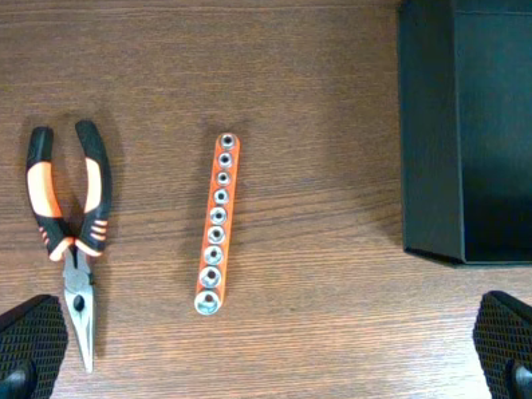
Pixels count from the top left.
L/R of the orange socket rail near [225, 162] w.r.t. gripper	left
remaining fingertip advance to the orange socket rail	20 centimetres
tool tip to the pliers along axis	16 centimetres
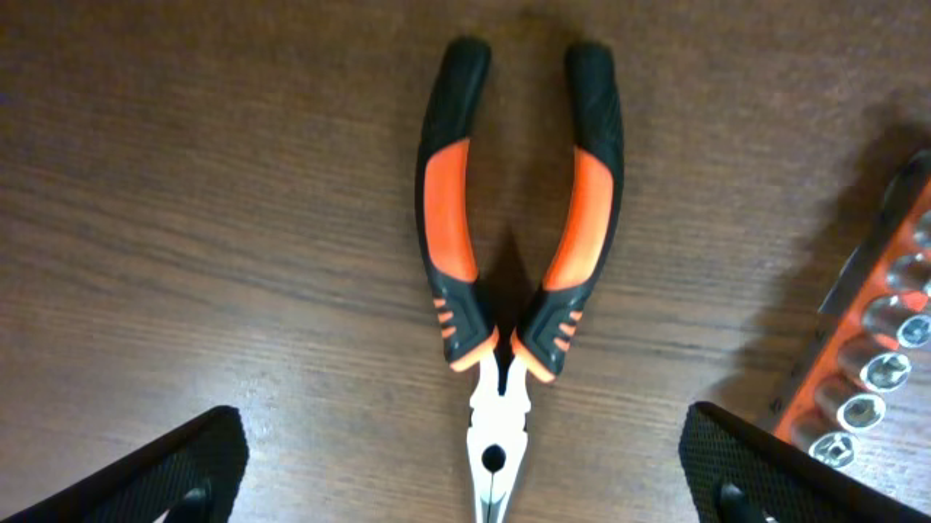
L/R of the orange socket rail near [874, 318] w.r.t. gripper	right
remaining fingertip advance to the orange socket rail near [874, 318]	3 centimetres
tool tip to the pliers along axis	4 centimetres
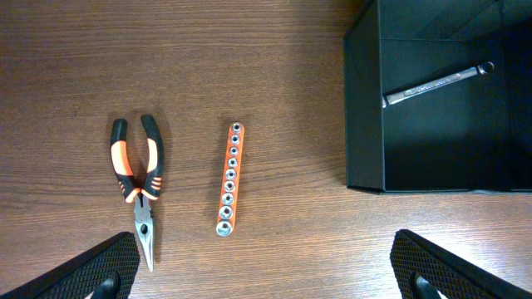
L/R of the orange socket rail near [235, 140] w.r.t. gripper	left
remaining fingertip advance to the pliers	16 centimetres
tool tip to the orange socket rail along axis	20 centimetres
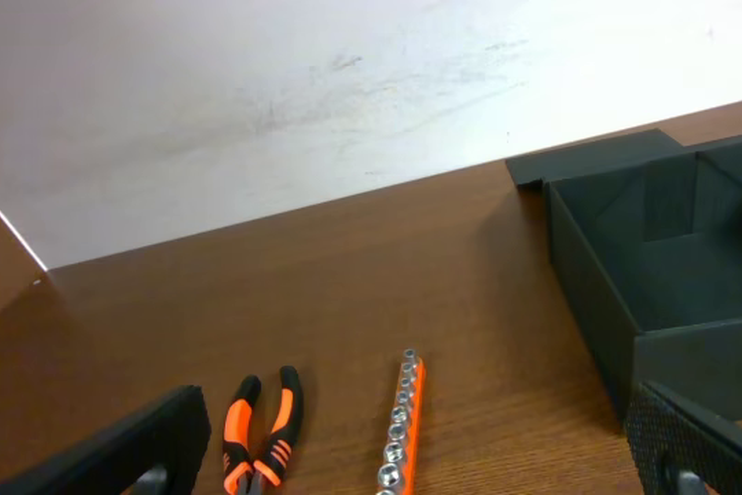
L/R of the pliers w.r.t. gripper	left
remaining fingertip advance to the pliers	11 centimetres
